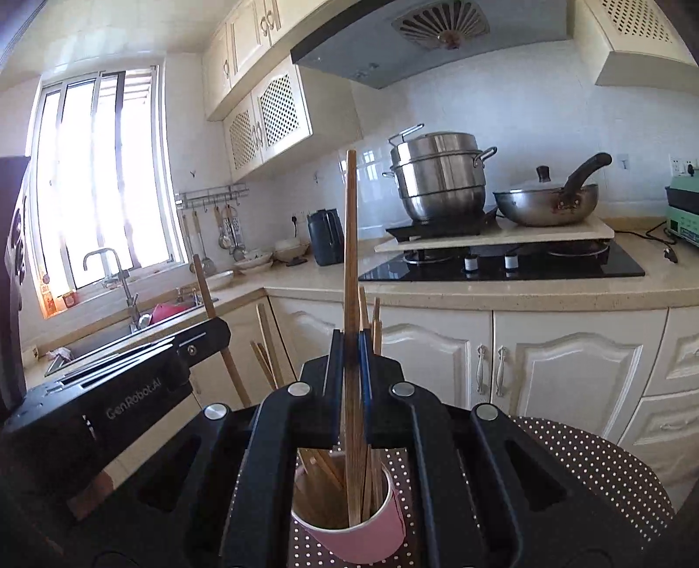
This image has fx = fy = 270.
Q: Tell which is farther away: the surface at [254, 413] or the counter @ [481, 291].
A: the counter @ [481, 291]
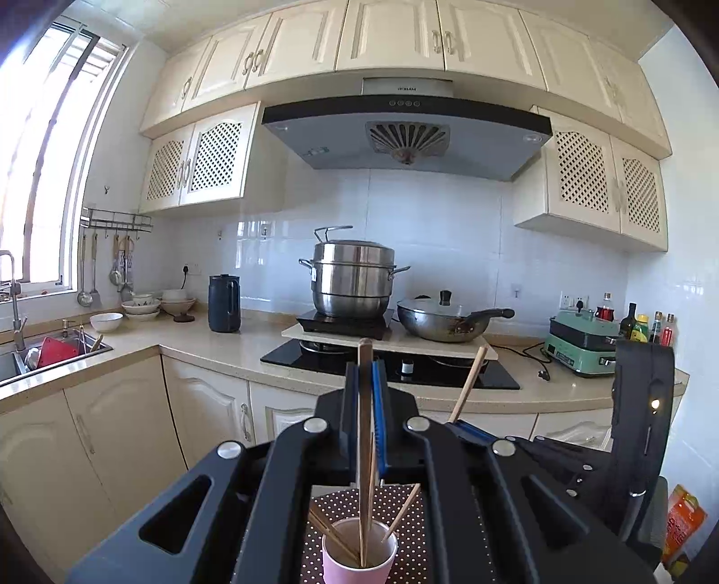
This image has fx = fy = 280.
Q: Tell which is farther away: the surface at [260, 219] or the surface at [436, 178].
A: the surface at [260, 219]
